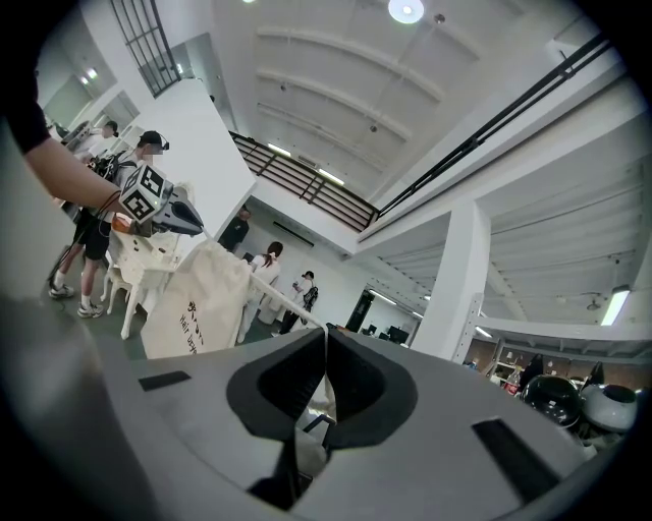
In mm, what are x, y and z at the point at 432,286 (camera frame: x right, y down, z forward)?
(2341, 724, 3086)

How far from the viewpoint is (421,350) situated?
69.7cm

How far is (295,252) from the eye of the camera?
4.03 m

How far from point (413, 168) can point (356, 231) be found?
218.4 cm

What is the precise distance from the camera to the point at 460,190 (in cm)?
96.6

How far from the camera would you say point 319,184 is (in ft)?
11.14

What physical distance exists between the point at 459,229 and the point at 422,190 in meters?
0.79

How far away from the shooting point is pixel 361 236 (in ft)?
9.98

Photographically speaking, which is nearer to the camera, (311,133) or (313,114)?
(313,114)

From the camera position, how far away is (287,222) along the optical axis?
3998 mm

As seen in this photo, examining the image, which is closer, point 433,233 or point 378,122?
point 433,233

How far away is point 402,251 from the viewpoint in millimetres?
2573

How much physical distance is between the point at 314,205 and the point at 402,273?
8.413 feet

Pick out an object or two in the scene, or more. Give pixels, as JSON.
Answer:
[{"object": "bag", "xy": [196, 304]}]

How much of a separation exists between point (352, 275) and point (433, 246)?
8.653 ft

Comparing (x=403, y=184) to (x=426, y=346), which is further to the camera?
(x=403, y=184)

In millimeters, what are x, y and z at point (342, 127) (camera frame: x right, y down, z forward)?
(437, -4007, 4066)

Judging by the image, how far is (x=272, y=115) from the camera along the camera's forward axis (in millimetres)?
4428
